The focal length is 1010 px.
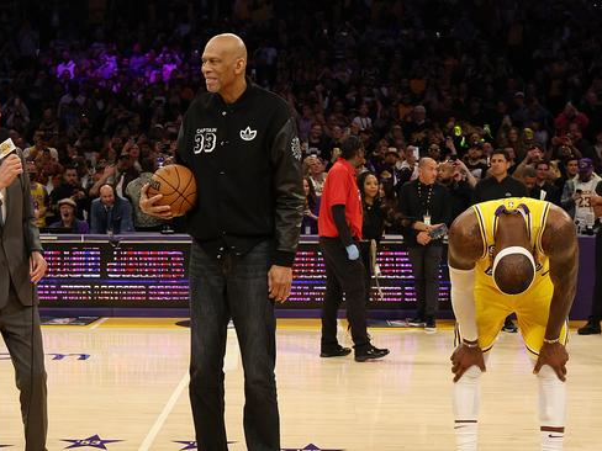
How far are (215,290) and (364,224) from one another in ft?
18.8

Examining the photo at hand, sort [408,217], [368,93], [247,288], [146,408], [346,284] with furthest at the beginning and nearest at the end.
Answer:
1. [368,93]
2. [408,217]
3. [346,284]
4. [146,408]
5. [247,288]

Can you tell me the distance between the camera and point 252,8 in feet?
70.0

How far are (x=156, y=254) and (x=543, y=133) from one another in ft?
24.7

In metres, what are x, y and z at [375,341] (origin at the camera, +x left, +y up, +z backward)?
(-0.77, -1.21, -10.50)

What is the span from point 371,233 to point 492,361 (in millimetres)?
1920

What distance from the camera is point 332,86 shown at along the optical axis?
59.2ft

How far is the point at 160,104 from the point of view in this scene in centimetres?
1767

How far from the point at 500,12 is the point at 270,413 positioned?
57.1ft

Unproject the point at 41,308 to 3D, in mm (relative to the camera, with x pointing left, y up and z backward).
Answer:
(3072, -986, -11911)

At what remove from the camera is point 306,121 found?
16.6 m

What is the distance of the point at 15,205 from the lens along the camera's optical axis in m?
5.37

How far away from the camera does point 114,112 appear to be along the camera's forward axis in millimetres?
17370

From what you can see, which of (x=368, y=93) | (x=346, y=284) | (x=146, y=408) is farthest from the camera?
(x=368, y=93)

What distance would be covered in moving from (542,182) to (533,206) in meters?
7.48

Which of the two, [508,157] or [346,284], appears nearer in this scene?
[346,284]

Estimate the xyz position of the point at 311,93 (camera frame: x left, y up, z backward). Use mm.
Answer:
(-180, 2280, -17434)

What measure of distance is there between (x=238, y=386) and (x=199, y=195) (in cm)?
354

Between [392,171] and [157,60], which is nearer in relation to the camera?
[392,171]

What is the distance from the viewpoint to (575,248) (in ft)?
16.9

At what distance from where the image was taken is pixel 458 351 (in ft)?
17.9

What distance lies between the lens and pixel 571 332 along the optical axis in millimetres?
11276
